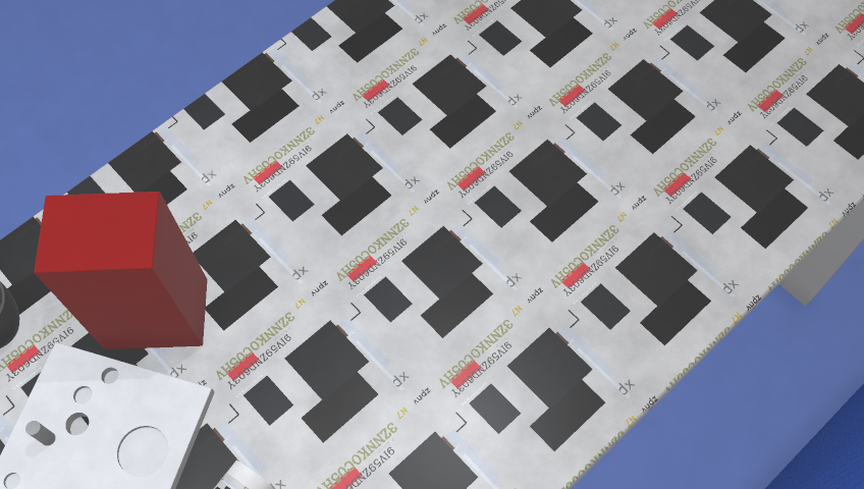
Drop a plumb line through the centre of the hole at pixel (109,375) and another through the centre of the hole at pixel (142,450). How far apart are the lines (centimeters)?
9 centimetres

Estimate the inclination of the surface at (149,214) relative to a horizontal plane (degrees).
0 deg

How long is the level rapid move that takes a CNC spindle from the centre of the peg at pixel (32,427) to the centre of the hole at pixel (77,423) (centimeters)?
3 centimetres

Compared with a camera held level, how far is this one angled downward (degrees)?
64 deg

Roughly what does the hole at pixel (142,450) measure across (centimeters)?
5 centimetres

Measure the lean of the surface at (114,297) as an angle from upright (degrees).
0 deg

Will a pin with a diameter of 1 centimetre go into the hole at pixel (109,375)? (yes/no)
yes

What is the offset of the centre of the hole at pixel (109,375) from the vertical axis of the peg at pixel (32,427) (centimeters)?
8 centimetres

